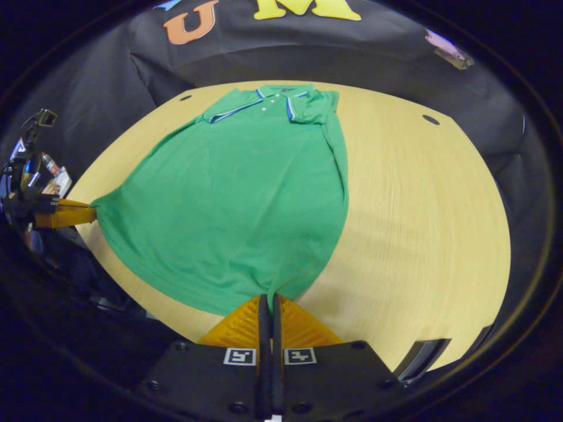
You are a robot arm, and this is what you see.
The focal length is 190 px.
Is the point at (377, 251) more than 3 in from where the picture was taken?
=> Yes
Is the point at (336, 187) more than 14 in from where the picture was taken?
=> No
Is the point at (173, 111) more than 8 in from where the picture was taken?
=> Yes
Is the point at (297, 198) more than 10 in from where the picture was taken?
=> No
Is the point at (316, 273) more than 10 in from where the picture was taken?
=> No
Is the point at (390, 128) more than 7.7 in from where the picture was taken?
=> Yes
